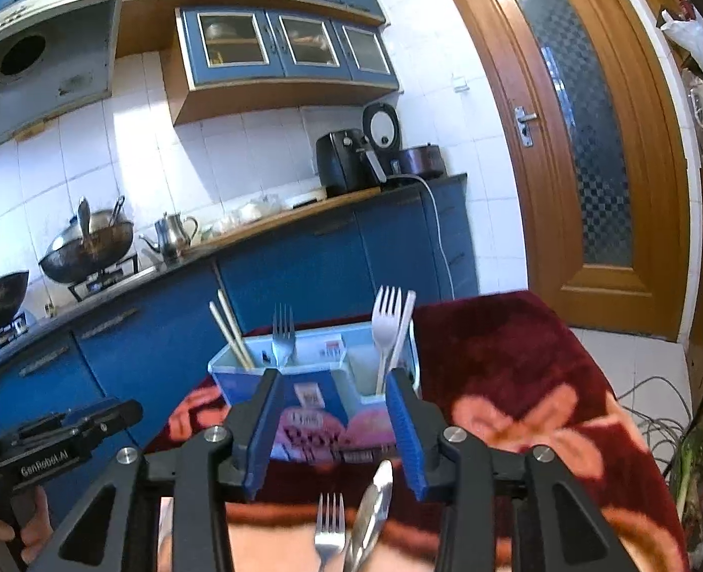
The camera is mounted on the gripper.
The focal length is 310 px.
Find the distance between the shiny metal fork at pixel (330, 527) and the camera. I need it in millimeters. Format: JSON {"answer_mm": 185}
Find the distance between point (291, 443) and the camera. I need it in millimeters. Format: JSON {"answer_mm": 258}
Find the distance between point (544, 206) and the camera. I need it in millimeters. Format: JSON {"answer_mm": 1147}
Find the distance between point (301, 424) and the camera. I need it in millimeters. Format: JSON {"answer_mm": 242}
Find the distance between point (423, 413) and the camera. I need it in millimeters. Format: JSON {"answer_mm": 89}
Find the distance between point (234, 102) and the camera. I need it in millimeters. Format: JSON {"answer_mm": 1012}
